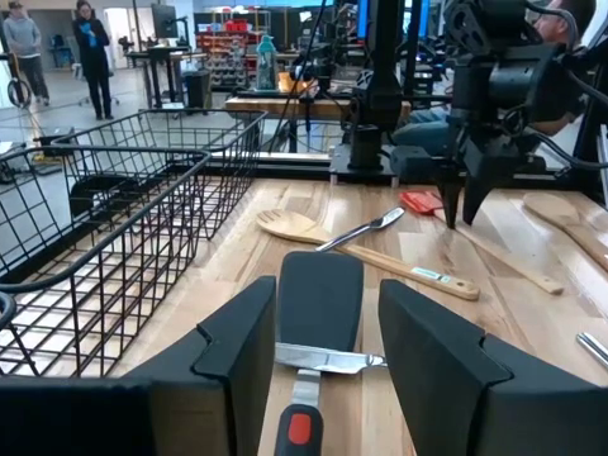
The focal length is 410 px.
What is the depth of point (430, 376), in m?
0.07
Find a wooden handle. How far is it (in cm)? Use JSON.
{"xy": [452, 285], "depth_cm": 37.6}
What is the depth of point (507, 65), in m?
0.41
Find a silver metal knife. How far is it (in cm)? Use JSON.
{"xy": [383, 222], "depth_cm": 50.3}
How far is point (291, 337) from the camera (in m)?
0.31
